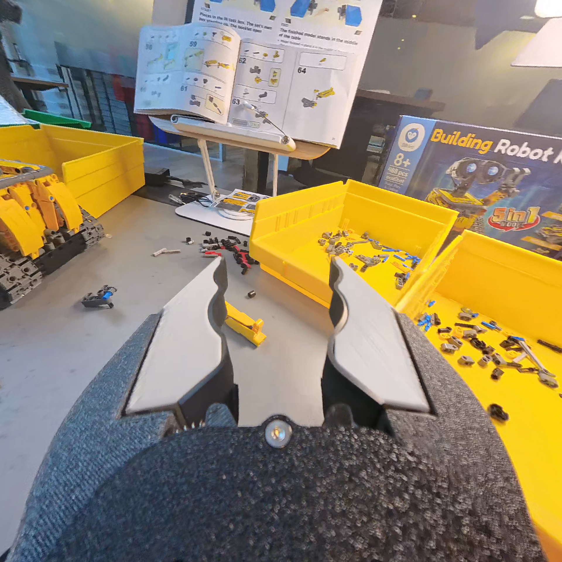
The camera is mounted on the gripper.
I want to know how far point (419, 111) is from the camera. (in cm) Return JSON. -> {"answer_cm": 127.8}
Point (433, 273) or point (14, 505): which one is farther away from the camera? Return JSON. -> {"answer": "point (433, 273)"}
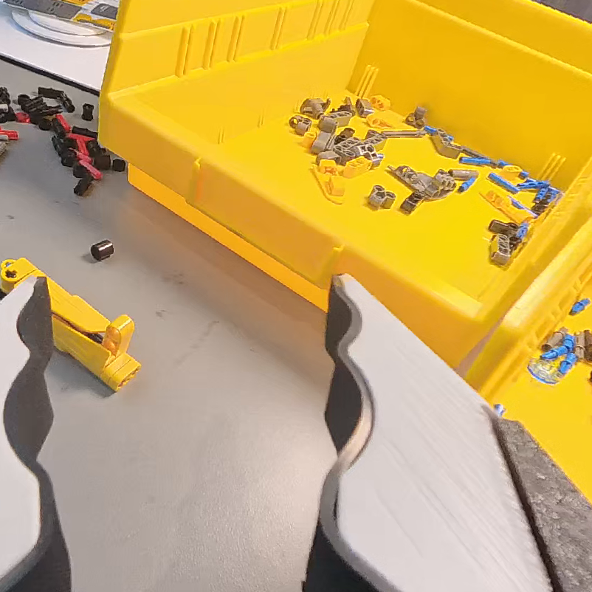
I want to know how far point (486, 269) is from the camera. (in cm) Return JSON. -> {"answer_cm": 36.5}
Point (432, 289) or point (434, 50): which one is farther away from the camera? Return JSON. -> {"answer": "point (434, 50)"}
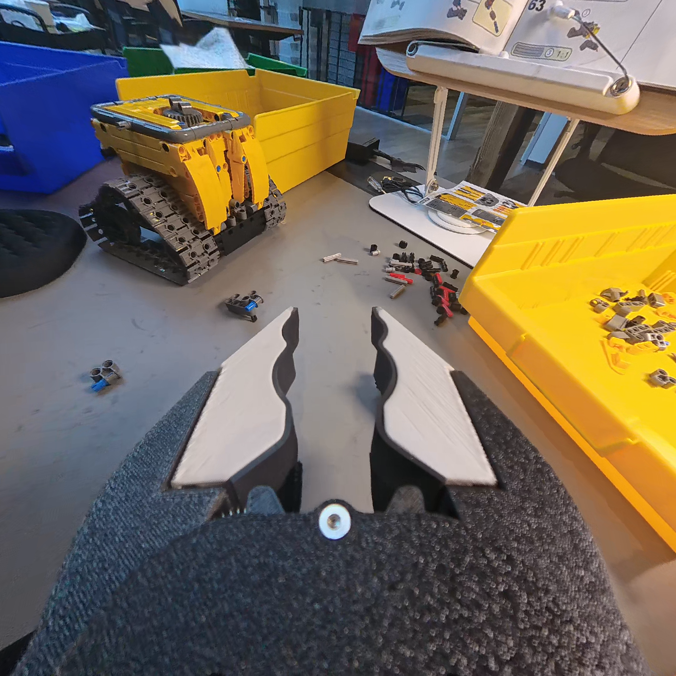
I want to know how far point (432, 67) is from the camera. (in cm) Return JSON. -> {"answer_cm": 29.2}
Point (424, 445) or point (383, 237): which one is farther away from the camera? Return JSON. -> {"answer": "point (383, 237)"}
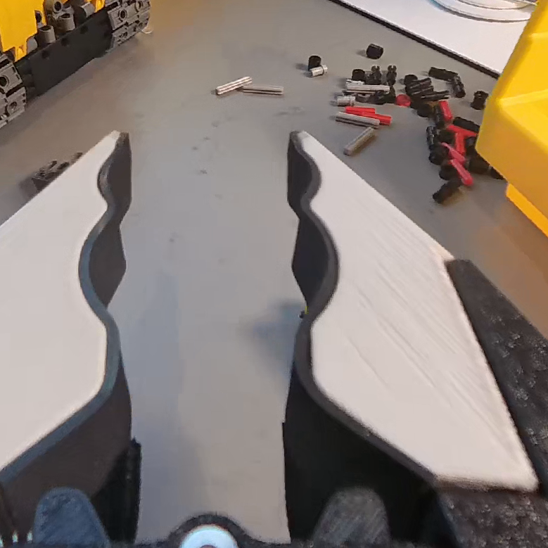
I want to know how far point (281, 43) is from the camera. (in cm) Return JSON. -> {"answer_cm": 35.8}
Point (274, 300) or point (334, 355): which one is farther away from the camera? Return JSON. -> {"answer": "point (274, 300)"}
